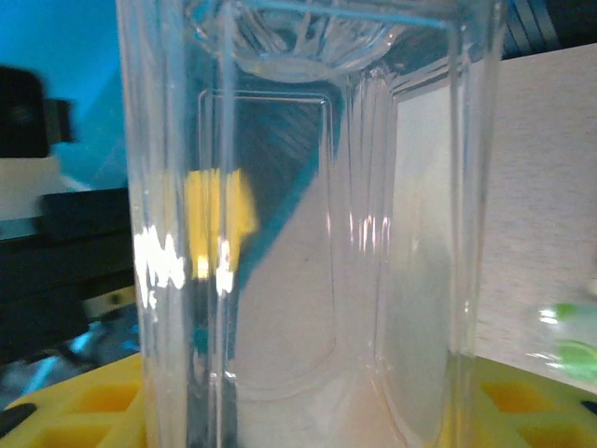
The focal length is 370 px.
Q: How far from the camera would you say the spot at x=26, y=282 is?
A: 0.153 metres or so.
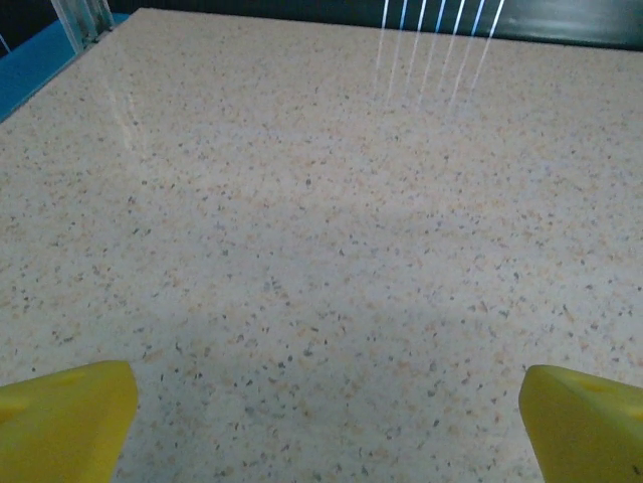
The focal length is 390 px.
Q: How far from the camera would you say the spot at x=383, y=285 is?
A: 0.191 metres or so.
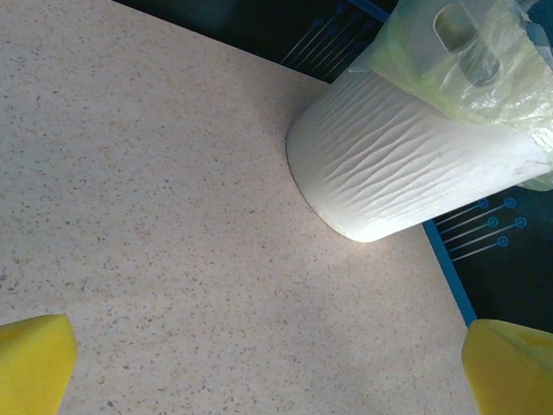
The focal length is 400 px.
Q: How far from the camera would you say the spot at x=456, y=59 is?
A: 0.346 metres or so.
